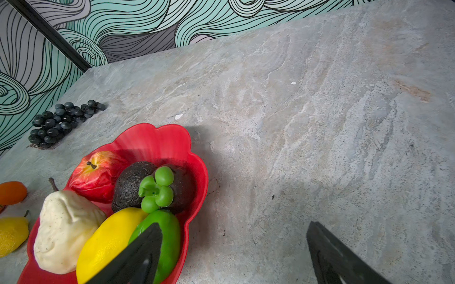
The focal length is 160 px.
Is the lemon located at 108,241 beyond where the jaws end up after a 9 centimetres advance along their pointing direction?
No.
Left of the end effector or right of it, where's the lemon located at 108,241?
left
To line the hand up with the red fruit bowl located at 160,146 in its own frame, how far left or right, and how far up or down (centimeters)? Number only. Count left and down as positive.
[+12, +5]
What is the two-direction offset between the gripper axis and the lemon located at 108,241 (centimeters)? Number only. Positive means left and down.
[+13, +8]
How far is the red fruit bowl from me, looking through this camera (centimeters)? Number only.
27
